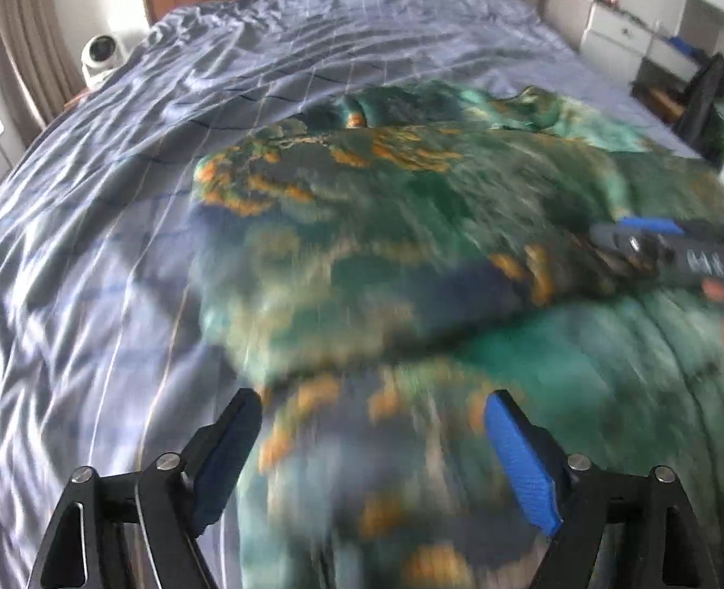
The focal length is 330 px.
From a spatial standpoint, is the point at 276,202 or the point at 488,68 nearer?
the point at 276,202

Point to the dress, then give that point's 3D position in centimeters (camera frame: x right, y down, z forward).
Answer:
[401,229], at (2.2, -3.6, 18.0)

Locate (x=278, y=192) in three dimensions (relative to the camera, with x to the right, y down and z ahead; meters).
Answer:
(-0.051, -0.063, 0.193)

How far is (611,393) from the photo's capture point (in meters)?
0.124

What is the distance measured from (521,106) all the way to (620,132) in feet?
0.470

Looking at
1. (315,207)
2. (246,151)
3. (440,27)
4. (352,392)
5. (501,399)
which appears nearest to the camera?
(501,399)

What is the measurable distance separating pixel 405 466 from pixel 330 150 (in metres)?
0.206

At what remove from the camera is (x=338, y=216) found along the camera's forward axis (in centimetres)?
17.8

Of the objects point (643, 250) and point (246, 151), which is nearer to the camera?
point (643, 250)

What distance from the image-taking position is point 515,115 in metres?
0.277

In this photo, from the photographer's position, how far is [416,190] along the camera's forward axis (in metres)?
0.198

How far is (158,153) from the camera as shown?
0.246m

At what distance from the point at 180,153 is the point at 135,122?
23.5 centimetres

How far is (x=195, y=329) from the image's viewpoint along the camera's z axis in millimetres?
168

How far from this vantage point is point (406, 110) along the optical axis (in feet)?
0.828

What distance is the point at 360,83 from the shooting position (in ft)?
1.146

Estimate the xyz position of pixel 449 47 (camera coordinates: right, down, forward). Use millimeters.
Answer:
(174, -507, 523)
